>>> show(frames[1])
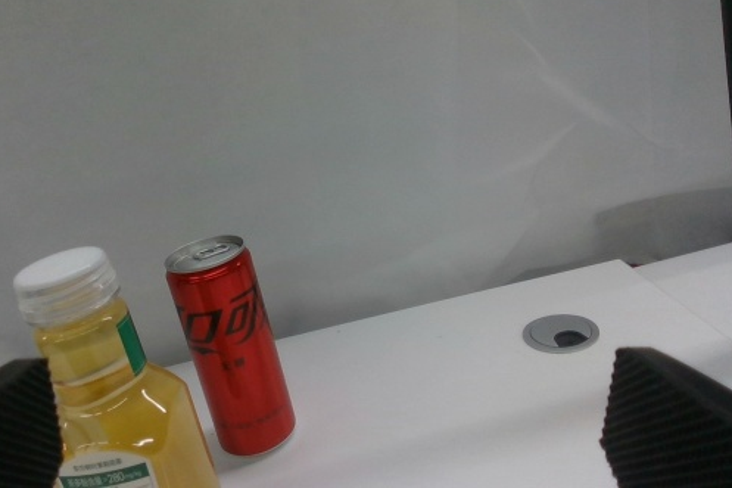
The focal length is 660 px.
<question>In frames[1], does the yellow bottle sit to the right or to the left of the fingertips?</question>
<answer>left</answer>
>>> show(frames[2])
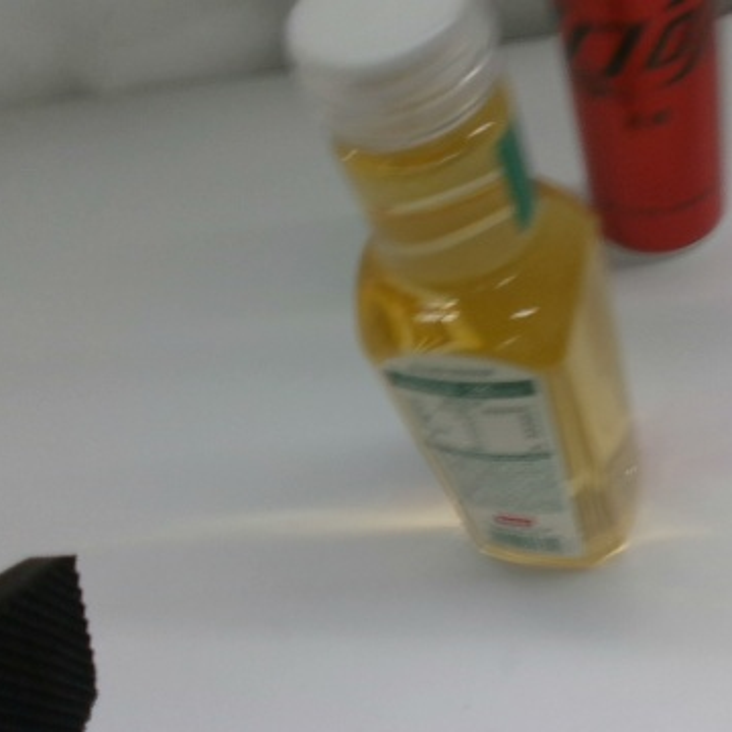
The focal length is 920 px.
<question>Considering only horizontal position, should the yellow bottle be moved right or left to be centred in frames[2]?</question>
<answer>left</answer>
